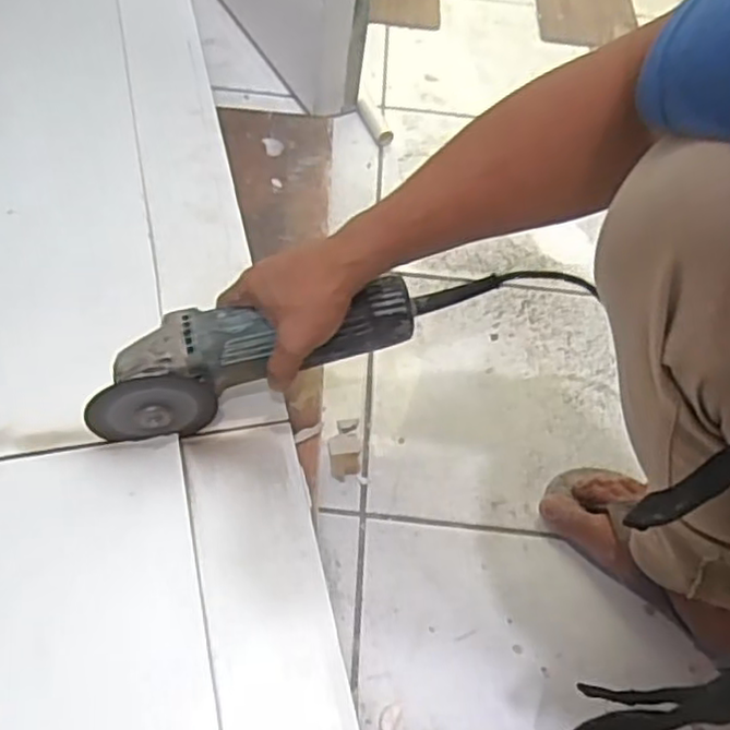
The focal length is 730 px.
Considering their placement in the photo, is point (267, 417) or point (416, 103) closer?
point (267, 417)

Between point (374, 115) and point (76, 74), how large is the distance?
36.4cm

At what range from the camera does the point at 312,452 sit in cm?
63.5

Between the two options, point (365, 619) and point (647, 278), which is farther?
point (365, 619)

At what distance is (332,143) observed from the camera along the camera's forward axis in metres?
0.902

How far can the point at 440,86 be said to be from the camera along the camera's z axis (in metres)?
1.021

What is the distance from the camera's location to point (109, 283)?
67.8 centimetres

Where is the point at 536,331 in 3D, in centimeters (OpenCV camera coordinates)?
(17.5, -3.3, 78.6)

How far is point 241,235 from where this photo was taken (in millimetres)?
751

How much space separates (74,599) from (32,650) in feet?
0.145

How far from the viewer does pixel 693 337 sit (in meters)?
0.351

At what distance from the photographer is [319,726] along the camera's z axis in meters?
0.493

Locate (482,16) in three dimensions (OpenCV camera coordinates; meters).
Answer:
(0.168, -0.507, 1.147)

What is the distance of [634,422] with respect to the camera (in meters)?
0.431

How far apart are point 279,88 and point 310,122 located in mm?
94

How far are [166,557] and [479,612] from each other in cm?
25.7

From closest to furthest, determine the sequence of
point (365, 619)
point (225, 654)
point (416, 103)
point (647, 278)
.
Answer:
point (647, 278) < point (225, 654) < point (365, 619) < point (416, 103)

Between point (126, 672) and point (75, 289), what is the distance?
0.352m

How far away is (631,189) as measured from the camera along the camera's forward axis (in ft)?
1.262

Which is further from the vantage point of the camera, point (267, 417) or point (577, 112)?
point (267, 417)

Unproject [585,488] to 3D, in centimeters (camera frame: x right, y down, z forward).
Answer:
(19.3, 11.0, 65.9)

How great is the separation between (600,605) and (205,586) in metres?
0.331

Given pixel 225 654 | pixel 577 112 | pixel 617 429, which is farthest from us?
pixel 617 429
